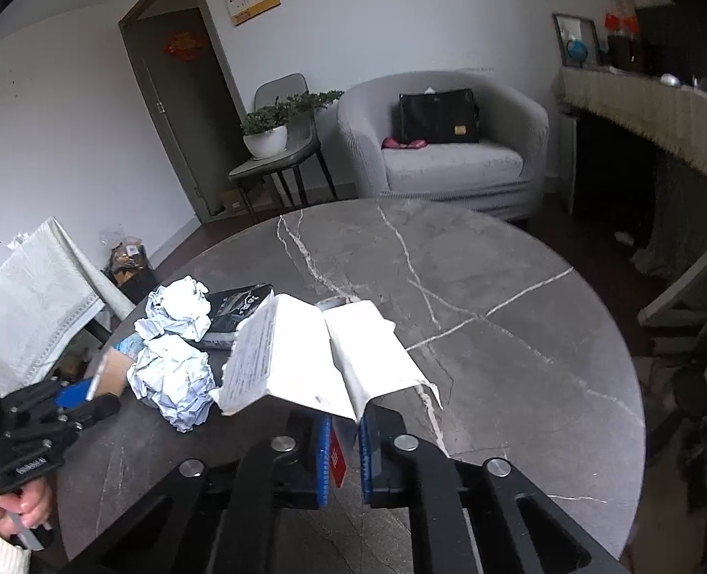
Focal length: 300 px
what depth is the spot at (x=419, y=549) at
a) 7.4 centimeters
b) 2.2 centimeters
c) 4.1 centimeters
d) 1.2 centimeters
c
Can you tell how far the spot at (x=112, y=439) is from the camera?
a) 8.6 centimeters
b) 15.9 centimeters
c) 4.6 centimeters
b
Quick sanity check: the spot at (x=315, y=366) more than 20 centimeters out from the camera?
a) Yes
b) No
b
Work out how far the spot at (x=326, y=518) is from the camera's viewpoint.
a) 18.4 centimeters
b) 6.0 centimeters
c) 10.5 centimeters
c
